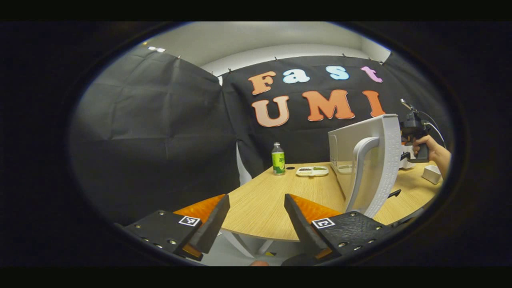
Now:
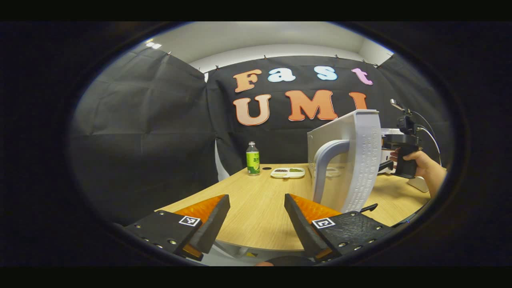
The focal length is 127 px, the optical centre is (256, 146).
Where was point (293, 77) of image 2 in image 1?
[307, 77]
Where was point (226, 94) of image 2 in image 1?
[243, 97]
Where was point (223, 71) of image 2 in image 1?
[237, 74]
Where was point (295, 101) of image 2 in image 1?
[313, 101]
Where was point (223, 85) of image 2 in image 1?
[239, 88]
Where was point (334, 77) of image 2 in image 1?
[346, 76]
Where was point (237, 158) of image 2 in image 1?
[259, 159]
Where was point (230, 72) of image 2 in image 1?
[244, 75]
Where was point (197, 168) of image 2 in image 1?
[220, 170]
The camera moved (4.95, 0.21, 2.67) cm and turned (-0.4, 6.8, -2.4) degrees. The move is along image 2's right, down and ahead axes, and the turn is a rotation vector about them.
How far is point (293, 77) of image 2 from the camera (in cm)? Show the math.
In image 1: (307, 77)
Lens distortion: too large to triangulate
Depth by eye ≈ 83.2 cm
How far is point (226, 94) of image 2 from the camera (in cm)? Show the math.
In image 1: (243, 97)
Lens distortion: too large to triangulate
Depth by eye ≈ 104.2 cm
